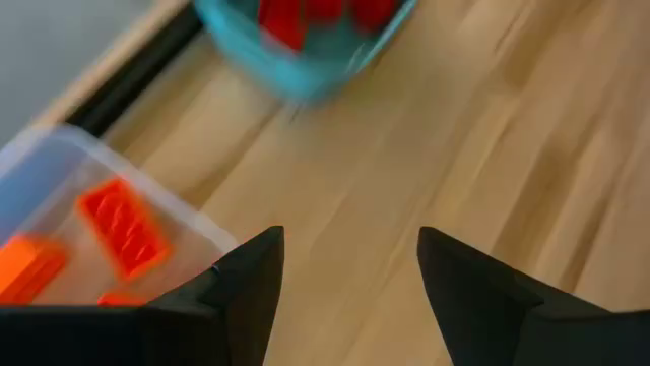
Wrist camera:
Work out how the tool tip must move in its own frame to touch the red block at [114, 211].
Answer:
left by 15.5 centimeters, down by 3.7 centimeters, forward by 10.5 centimeters
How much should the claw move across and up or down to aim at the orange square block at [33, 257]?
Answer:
left by 19.8 centimeters, down by 5.8 centimeters
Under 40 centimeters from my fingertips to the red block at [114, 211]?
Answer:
yes
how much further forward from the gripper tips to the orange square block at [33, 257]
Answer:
8.2 centimeters
